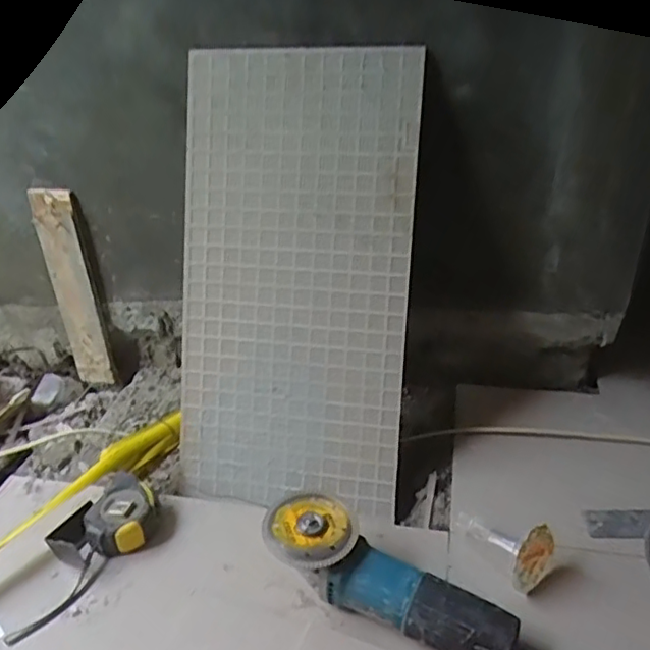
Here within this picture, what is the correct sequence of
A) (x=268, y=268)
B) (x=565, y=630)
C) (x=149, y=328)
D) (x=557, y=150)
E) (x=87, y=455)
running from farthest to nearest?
1. (x=149, y=328)
2. (x=87, y=455)
3. (x=268, y=268)
4. (x=557, y=150)
5. (x=565, y=630)

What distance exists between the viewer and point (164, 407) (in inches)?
39.71

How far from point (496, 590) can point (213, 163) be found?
60.4 centimetres

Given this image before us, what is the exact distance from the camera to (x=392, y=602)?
0.600 meters

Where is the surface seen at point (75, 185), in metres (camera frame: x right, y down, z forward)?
(-0.369, -0.206, 0.916)

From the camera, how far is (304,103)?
0.760 metres

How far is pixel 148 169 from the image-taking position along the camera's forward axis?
34.25 inches

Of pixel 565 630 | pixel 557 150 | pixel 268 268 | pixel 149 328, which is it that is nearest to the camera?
pixel 565 630

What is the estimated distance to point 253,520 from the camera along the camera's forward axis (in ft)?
2.495

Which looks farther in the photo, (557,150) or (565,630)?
(557,150)

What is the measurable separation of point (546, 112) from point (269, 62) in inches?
13.27

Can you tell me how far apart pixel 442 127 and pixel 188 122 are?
1.077ft

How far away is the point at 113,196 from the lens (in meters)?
0.908

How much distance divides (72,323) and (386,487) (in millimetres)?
599

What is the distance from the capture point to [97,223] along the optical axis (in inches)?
37.29

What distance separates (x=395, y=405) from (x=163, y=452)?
323 mm

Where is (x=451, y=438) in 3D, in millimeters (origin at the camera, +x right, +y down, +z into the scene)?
(179, 160, 873)

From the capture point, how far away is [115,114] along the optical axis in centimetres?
84.5

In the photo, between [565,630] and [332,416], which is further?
[332,416]

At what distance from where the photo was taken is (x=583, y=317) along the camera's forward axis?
85.8cm

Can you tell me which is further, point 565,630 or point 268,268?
point 268,268

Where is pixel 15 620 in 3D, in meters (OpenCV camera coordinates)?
(-0.331, 0.317, 0.662)

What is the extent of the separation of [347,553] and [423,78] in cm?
53.9
